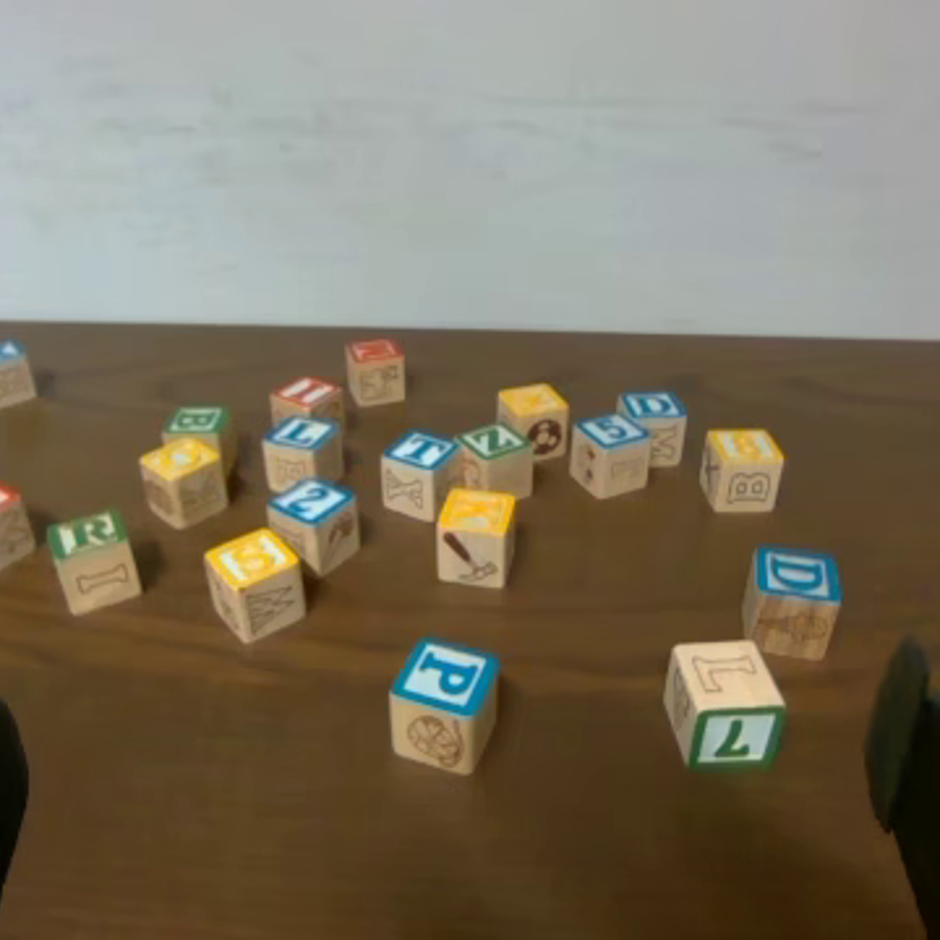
Q: From the camera's view, is the claim 'the yellow-topped cube at (479, 513) is not right of the yellow-faced cube at (251, 565)' mistaken?
A: Yes.
Q: If this picture were projected onto a translucent screen, which side would the yellow-faced cube at (251, 565) be on for someone watching from behind it: left or right?
A: Right.
